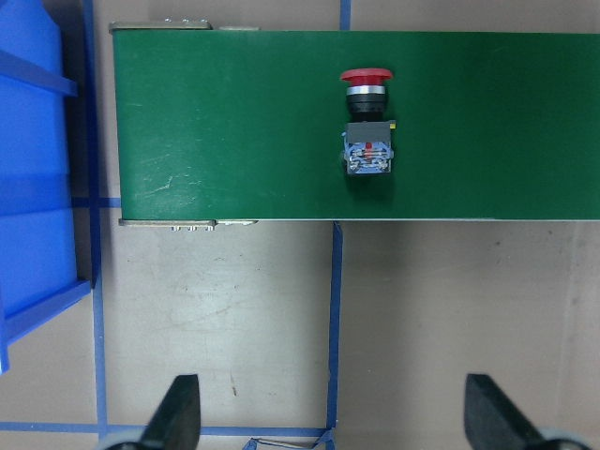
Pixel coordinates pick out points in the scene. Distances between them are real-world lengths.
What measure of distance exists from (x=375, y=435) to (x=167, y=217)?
0.313 m

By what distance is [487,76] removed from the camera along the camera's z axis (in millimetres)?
347

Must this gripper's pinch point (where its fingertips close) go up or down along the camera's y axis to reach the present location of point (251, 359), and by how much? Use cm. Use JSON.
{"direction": "down", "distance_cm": 7.9}

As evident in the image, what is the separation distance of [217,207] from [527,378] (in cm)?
36.6

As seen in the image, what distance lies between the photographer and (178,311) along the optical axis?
0.440 meters

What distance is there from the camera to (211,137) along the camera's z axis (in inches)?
13.73

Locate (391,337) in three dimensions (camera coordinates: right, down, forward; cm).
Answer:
(9.1, 11.3, 44.7)

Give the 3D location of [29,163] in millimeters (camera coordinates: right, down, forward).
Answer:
(-219, -51, 349)

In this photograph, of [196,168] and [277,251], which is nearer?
[196,168]

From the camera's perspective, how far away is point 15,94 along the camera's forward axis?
12.88 inches

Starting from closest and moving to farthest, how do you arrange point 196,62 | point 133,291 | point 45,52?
point 196,62
point 45,52
point 133,291

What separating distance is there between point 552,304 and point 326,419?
262 millimetres

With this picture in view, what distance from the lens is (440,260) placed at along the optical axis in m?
0.437

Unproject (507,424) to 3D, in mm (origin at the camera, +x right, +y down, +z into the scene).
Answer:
(54, 52, 115)

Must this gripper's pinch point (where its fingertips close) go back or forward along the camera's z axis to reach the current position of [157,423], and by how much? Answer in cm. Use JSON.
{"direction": "back", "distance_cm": 4.6}

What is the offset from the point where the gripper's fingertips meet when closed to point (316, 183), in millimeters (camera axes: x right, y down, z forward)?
(-1, -93, 194)

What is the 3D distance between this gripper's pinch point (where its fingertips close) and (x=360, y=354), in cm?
30.2

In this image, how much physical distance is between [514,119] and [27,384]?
528 millimetres

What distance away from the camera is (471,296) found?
1.451 feet

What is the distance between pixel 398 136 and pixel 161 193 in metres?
0.198

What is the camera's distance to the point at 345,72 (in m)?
0.343

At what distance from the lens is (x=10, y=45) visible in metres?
0.317

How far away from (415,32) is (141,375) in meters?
0.413

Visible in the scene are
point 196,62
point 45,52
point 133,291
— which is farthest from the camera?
point 133,291

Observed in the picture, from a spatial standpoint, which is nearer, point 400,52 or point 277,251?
point 400,52

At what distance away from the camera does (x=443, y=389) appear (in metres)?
0.455

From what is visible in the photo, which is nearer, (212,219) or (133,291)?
(212,219)
